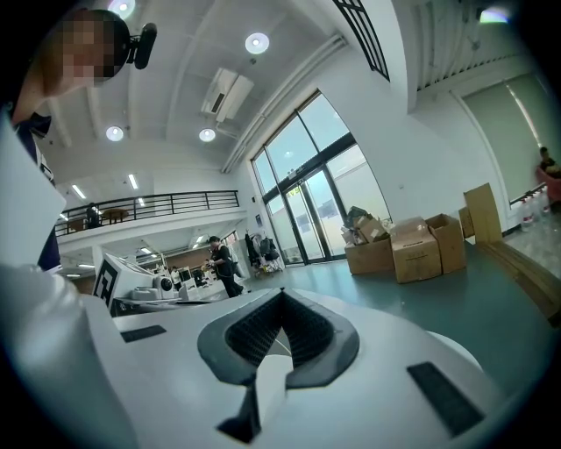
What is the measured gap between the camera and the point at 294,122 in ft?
11.209

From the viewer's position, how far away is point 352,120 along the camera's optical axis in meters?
2.176

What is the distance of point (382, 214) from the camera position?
234.7 cm

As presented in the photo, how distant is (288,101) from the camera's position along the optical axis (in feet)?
9.700

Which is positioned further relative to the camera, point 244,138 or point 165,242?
point 165,242

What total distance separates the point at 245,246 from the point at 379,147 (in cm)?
457.9

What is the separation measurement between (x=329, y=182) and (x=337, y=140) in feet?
3.394

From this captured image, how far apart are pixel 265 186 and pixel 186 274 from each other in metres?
5.451

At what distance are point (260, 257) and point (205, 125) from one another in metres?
5.233

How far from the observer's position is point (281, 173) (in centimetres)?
405.4

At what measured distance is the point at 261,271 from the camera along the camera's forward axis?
4.280 metres

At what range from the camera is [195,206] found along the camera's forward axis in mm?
4241

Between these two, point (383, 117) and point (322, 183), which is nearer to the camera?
point (383, 117)

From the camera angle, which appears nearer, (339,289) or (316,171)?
(339,289)

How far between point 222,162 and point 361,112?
532.5 cm

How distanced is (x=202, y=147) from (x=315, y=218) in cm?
543.4

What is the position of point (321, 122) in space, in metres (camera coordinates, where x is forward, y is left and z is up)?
(2.881, -1.039, 2.645)

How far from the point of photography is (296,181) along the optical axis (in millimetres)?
3647

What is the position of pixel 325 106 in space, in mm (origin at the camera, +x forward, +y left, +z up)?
(2687, -1153, 3055)

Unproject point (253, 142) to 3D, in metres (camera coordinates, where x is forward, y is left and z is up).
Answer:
(4.185, 0.968, 2.861)

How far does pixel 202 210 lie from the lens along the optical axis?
162.53 inches

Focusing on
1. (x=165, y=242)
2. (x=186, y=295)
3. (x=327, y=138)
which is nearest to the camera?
(x=186, y=295)

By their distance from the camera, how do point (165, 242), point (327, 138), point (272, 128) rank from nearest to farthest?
point (327, 138)
point (272, 128)
point (165, 242)
